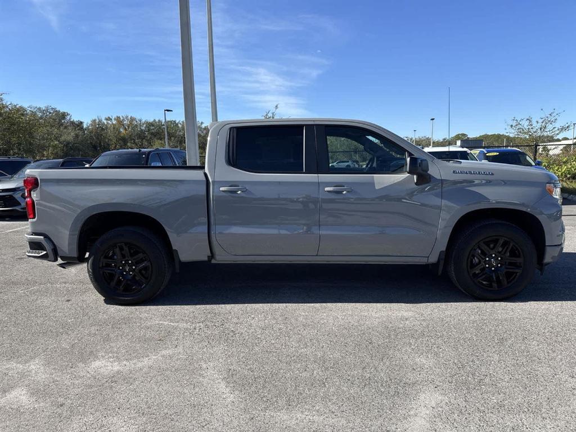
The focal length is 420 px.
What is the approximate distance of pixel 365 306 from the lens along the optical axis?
4.40 m

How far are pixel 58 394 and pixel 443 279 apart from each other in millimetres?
4330

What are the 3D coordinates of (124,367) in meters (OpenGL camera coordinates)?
(-1.24, -1.15, -3.21)

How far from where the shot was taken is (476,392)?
2818mm

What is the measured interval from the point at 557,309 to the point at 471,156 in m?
8.29

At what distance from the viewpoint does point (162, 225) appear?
4.45m

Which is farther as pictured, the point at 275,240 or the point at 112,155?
the point at 112,155

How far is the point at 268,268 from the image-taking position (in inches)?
234

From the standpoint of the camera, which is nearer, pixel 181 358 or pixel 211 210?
pixel 181 358

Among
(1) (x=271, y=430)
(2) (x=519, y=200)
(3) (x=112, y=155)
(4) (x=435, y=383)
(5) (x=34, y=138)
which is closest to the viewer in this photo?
(1) (x=271, y=430)

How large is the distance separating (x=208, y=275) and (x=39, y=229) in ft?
6.71

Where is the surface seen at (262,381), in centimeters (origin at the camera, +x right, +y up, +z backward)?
(-18, -118, -301)

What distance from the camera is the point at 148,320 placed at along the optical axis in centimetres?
415

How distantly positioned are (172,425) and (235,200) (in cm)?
234

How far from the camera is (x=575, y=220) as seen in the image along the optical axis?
9625 mm

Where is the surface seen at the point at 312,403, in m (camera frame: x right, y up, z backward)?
(0.16, -1.21, -2.73)

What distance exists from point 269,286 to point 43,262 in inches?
147

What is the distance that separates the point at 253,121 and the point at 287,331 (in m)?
2.24

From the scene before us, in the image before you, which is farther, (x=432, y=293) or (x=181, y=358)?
(x=432, y=293)

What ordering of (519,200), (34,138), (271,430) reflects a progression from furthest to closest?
(34,138), (519,200), (271,430)

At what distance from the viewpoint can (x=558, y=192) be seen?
452 centimetres

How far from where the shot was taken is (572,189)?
14.6 metres

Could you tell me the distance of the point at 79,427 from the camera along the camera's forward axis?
8.25ft
